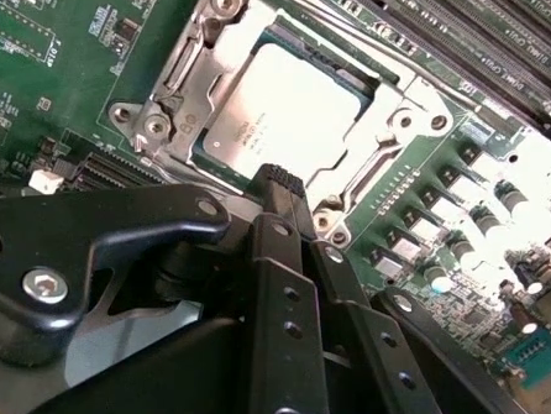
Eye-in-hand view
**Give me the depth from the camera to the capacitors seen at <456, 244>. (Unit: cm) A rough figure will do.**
The capacitors seen at <456, 244> sits about 20 cm away.

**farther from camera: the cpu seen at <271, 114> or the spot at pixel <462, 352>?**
My answer is the cpu seen at <271, 114>.

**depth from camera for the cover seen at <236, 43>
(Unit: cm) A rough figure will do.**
15 cm.

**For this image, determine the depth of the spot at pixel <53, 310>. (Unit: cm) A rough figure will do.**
The spot at pixel <53, 310> sits about 7 cm away.

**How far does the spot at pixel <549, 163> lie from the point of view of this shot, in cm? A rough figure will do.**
The camera is 18 cm from the spot at pixel <549, 163>.

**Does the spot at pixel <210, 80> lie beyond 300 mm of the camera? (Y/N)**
N

